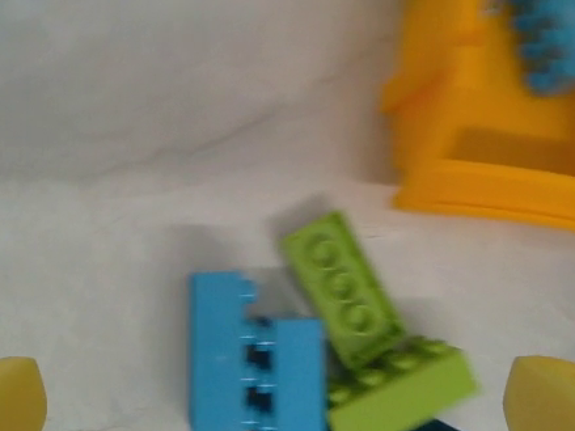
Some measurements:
The range from the camera to the lime green brick at <396, 394> is 202 millimetres.
Of the two, the blue brick at <284, 379> and the blue lego at <563, 54>, the farther is the blue lego.
The actual length of the lime green brick at <396, 394> is close to 63 millimetres.
